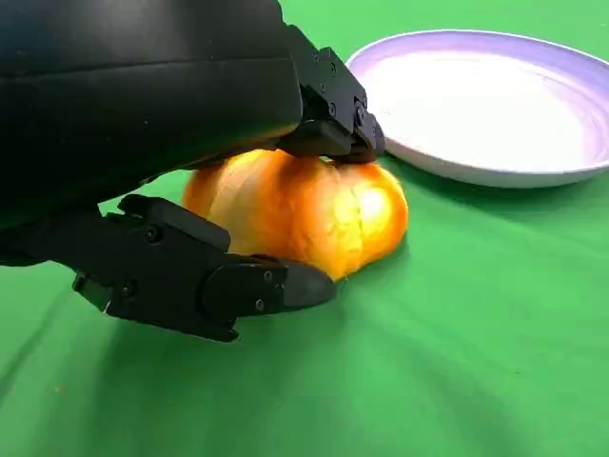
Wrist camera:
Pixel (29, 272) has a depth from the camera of eighteen centimetres.
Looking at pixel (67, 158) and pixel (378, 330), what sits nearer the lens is pixel (67, 158).
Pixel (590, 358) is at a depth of fifteen centimetres.
